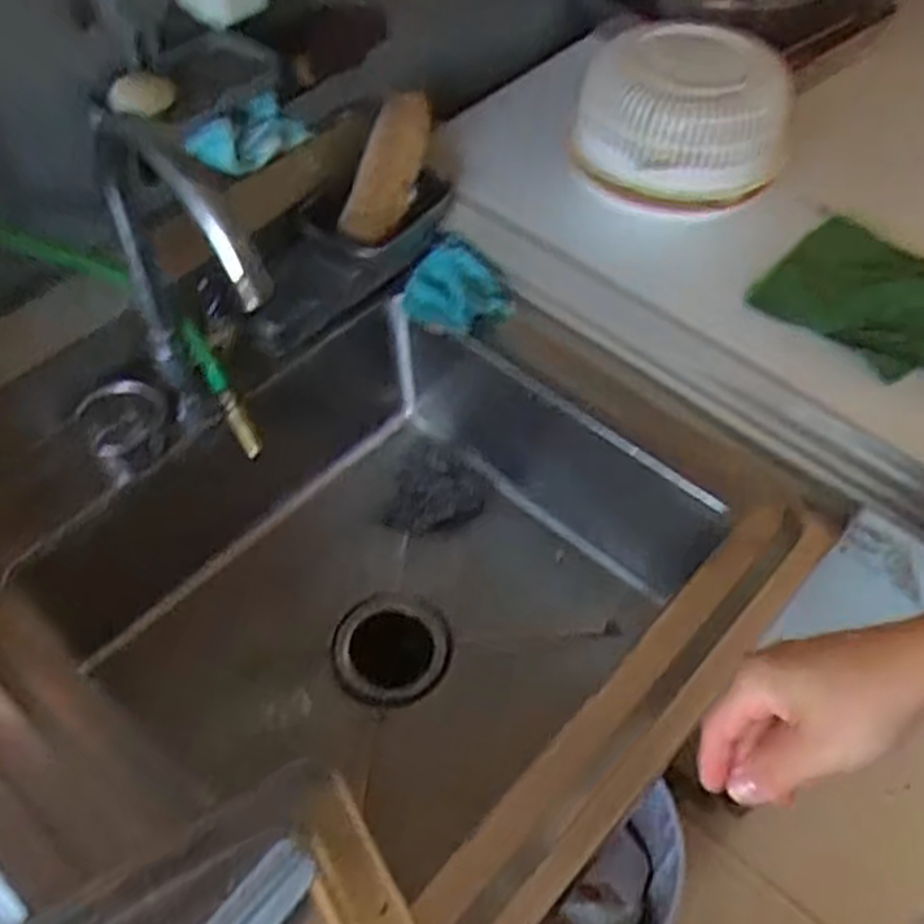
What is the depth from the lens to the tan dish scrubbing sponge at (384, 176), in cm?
83.3
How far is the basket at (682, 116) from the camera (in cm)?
80.1
